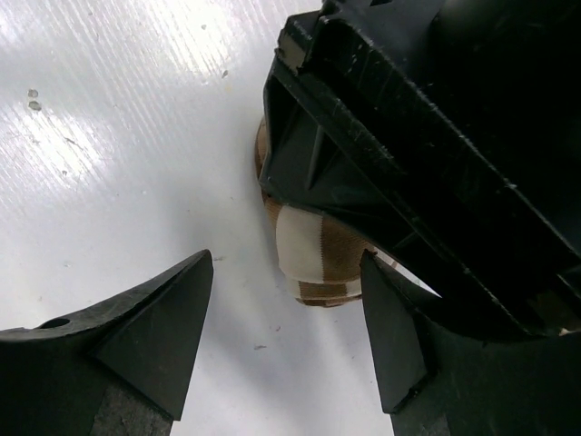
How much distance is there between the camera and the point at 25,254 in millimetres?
162

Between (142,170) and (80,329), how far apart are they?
11.6 cm

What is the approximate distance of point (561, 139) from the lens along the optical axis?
69 millimetres

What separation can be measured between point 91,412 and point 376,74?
89 mm

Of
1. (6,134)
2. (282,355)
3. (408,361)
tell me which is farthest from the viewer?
(282,355)

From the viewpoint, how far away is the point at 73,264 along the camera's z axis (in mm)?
169

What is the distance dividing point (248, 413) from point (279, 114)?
6.95 inches

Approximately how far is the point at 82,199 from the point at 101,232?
1.7cm

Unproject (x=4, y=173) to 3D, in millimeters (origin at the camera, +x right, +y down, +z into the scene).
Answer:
(-128, -19, 154)

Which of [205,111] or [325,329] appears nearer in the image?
[205,111]

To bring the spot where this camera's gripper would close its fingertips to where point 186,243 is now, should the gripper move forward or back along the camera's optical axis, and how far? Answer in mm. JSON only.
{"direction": "forward", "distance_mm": 34}

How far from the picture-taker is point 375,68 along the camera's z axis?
76 mm

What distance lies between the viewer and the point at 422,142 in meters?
0.076

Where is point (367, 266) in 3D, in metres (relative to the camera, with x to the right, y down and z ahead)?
(0.026, 0.019, 0.133)

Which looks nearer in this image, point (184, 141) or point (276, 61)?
point (276, 61)

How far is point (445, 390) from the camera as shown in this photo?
64 millimetres

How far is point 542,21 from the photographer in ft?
0.197

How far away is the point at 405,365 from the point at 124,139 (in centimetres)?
15.2

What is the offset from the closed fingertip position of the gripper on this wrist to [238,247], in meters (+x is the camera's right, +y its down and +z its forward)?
(-0.027, -0.002, 0.042)

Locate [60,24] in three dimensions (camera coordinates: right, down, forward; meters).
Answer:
(-0.102, -0.082, 0.151)

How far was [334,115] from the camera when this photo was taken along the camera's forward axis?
9.0cm

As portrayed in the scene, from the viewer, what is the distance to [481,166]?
0.069m

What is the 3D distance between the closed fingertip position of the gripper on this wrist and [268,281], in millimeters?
55

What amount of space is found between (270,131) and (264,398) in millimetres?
161

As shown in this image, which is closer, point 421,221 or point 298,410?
point 421,221

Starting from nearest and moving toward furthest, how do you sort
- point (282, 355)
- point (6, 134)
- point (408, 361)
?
point (408, 361) → point (6, 134) → point (282, 355)

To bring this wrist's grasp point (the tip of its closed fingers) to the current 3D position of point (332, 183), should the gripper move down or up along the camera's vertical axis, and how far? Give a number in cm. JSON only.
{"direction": "up", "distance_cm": 3.0}
